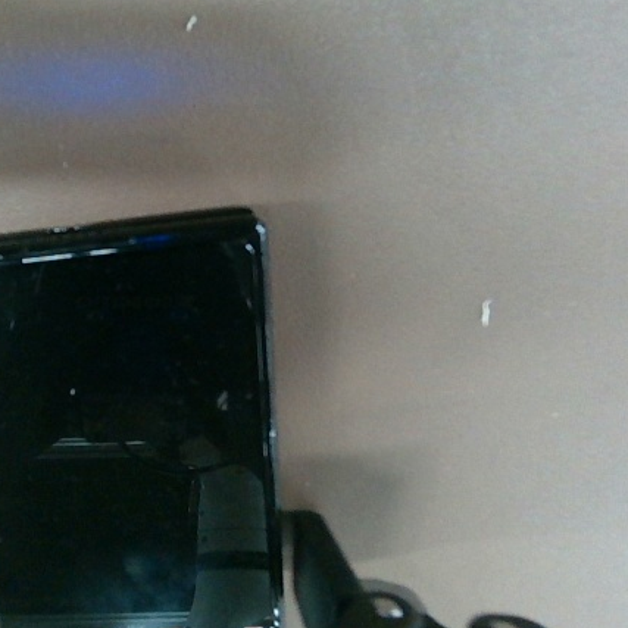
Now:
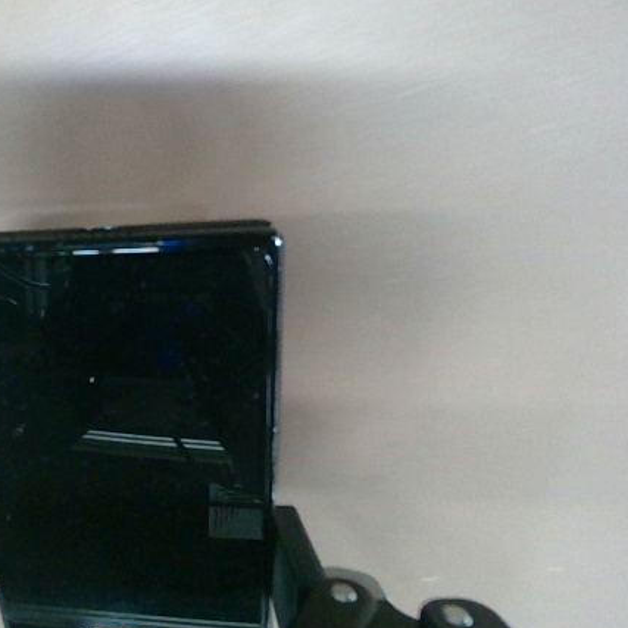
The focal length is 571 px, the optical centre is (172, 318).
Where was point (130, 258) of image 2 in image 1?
moved
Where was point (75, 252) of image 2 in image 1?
moved
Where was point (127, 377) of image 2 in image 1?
moved
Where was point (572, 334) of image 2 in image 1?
out of view
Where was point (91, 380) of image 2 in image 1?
moved
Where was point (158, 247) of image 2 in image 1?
moved
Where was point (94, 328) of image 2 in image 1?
moved
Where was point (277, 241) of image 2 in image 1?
moved
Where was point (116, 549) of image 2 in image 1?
moved
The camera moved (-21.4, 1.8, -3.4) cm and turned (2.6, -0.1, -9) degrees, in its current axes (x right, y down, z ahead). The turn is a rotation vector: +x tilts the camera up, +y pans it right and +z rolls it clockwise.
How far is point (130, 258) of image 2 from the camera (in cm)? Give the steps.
Same point in image 1: it moved, so can't triangulate
Estimated depth ≈ 11.2 cm
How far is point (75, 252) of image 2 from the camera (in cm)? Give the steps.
Same point in image 1: it moved, so can't triangulate
Estimated depth ≈ 11.2 cm
